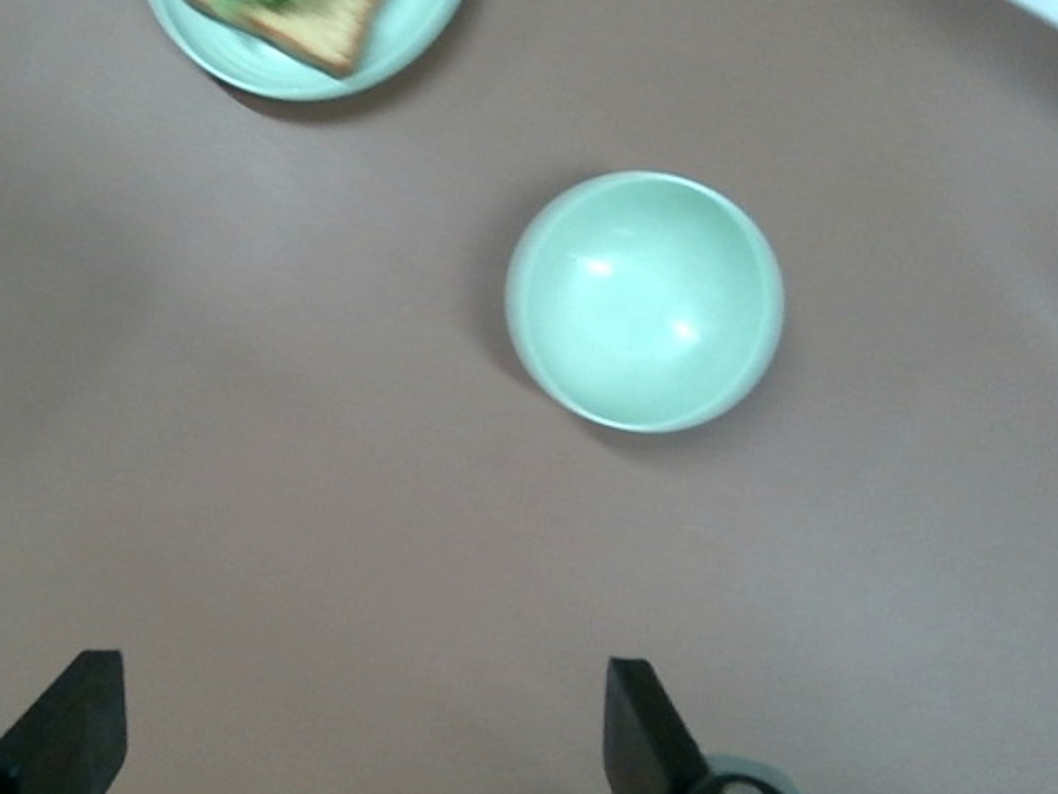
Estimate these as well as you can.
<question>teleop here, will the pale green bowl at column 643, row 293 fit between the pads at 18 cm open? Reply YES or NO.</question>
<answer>YES.</answer>
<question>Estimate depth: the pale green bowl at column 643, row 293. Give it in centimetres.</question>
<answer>46.7 cm.</answer>
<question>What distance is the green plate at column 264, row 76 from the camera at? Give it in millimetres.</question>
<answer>494 mm.</answer>
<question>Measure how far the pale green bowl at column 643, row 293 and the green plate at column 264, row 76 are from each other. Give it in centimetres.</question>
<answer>26.1 cm.</answer>
